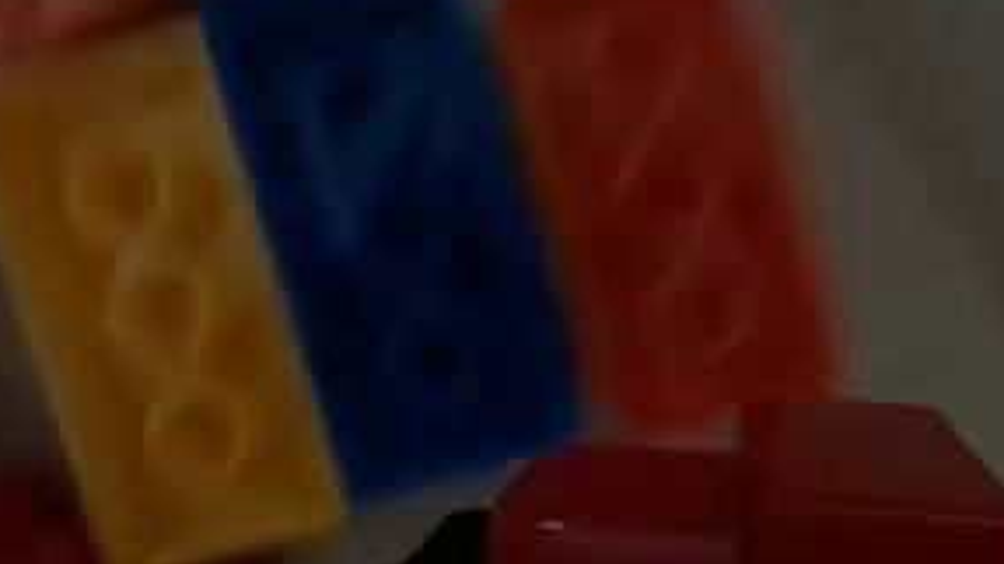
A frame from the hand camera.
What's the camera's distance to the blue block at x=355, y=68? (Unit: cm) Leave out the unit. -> 14.2
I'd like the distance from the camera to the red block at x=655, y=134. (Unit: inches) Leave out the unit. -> 5.7
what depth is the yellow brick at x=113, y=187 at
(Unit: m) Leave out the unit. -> 0.139
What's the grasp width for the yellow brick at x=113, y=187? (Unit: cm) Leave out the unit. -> 3.0
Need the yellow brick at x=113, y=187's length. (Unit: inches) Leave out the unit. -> 2.5
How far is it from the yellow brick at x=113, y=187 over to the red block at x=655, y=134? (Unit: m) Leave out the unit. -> 0.068
